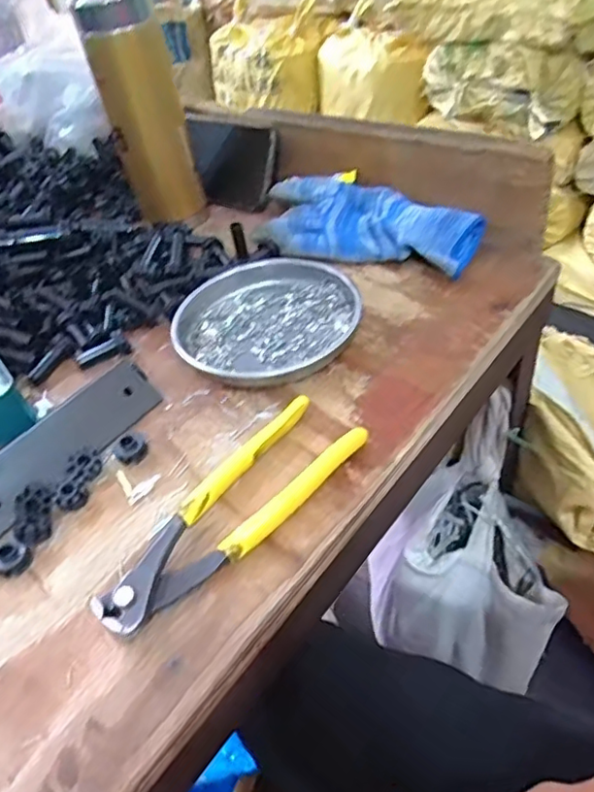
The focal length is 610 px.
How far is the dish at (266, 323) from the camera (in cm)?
43.3
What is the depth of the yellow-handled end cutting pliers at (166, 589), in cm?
32.4
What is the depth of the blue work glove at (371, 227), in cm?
49.3
